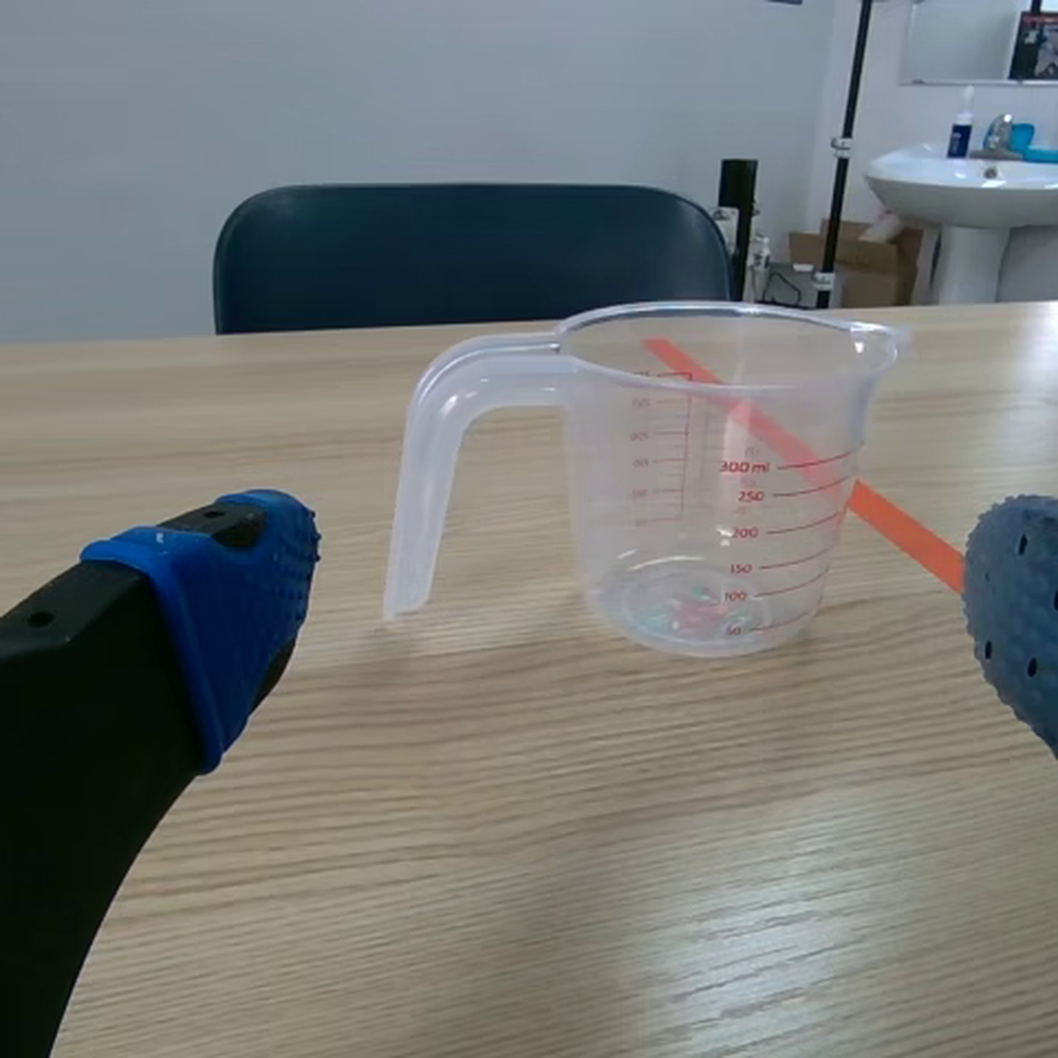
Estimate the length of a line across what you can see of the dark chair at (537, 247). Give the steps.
Real size ≈ 43.3 cm
Edge pixels: (215, 262), (724, 239)
Size in the image = √((724 - 215)² + (262 - 239)²) = 510 px
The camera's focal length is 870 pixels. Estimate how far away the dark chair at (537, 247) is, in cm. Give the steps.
Depth = focal length · real size / size in the image = 870 · 43.3 / 510 = 73.9 cm
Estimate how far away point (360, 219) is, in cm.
71.5
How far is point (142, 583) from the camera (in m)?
0.085
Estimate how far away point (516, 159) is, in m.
1.143
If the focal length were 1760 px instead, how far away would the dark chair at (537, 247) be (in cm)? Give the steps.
Depth = focal length · real size / size in the image = 1760 · 43.3 / 510 = 149.4 cm
